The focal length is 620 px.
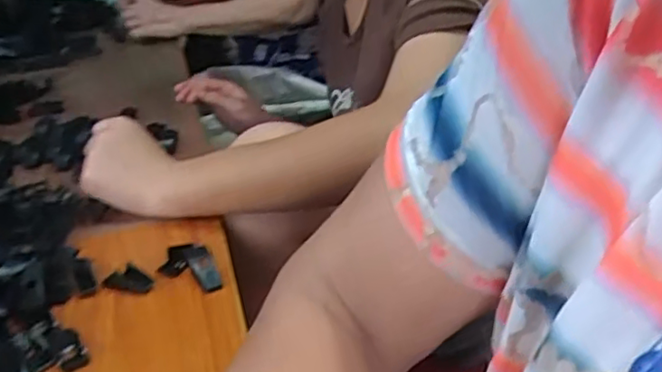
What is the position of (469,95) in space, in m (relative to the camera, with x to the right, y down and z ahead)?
(0.054, -0.035, 0.241)

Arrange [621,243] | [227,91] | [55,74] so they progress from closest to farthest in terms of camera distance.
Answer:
1. [621,243]
2. [227,91]
3. [55,74]

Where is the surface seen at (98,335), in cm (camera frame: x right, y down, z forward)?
(-16.4, 10.5, 44.0)

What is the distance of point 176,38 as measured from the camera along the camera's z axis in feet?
4.494

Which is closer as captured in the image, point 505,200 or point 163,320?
point 505,200

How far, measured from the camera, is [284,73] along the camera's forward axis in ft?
4.522

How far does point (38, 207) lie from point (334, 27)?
0.586 m

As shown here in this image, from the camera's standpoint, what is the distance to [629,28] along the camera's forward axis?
18.6cm

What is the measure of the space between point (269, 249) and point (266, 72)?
0.828 metres

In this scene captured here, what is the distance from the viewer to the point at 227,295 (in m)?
0.463

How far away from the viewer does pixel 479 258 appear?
0.247 metres

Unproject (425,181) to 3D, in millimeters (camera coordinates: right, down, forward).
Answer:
(38, -2, 250)

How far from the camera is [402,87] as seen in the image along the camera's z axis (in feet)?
1.806

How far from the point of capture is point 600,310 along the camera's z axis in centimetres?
19.0

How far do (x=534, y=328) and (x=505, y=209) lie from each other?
45mm

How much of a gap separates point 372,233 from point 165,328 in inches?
9.00

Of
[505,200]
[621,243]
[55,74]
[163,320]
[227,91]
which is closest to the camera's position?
[621,243]

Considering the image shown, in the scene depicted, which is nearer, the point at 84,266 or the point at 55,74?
the point at 84,266

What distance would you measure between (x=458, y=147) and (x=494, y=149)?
0.048ft

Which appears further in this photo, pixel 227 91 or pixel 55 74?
pixel 55 74

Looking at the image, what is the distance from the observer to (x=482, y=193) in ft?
0.778

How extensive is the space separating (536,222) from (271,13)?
115.2 cm

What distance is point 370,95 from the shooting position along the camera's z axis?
0.747 metres
